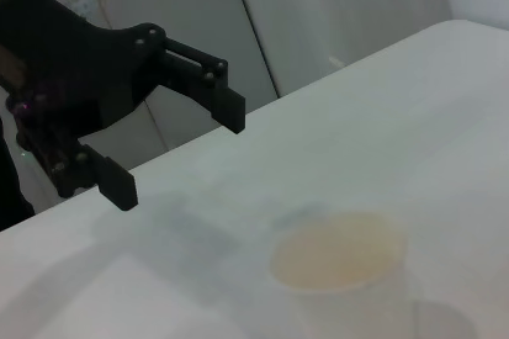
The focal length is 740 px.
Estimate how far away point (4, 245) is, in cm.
69.9
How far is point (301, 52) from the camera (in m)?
1.681
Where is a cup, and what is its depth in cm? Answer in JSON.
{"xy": [339, 268], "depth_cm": 41.1}
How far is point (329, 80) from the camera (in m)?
0.804
